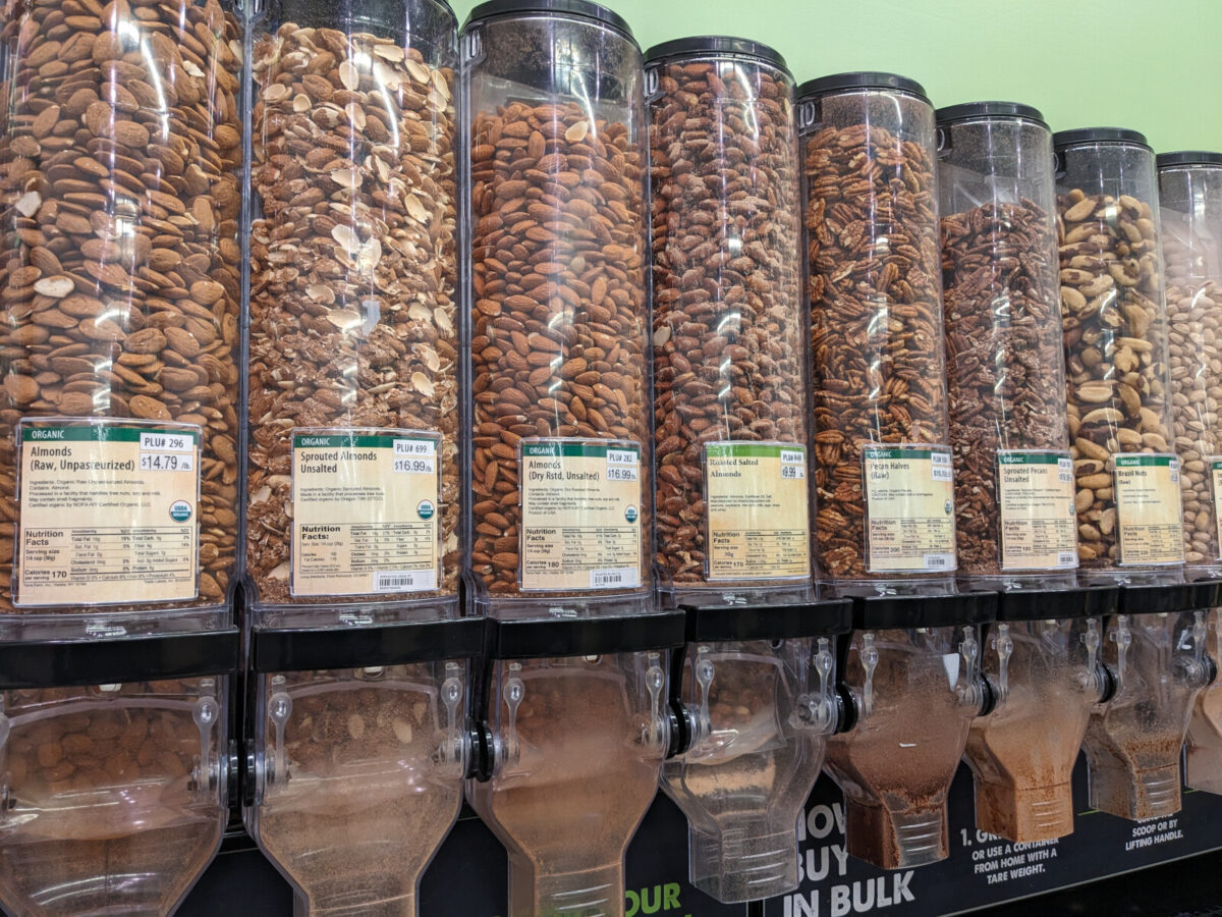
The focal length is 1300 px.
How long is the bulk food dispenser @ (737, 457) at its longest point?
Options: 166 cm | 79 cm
79 cm
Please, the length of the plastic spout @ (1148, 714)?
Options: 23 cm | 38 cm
23 cm
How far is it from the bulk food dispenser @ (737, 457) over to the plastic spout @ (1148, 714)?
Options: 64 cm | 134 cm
64 cm
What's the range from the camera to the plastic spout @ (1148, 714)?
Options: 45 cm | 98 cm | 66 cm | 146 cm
146 cm
